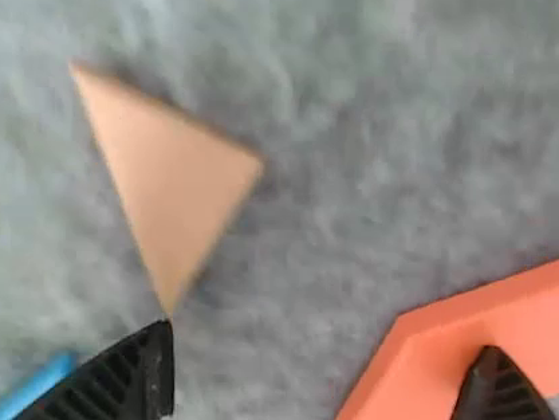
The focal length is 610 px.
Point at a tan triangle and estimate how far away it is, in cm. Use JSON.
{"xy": [182, 177], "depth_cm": 9.7}
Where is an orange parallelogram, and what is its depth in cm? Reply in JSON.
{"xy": [548, 314], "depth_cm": 10.4}
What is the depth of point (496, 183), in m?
0.097
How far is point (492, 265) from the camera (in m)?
0.104
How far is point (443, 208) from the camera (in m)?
0.099
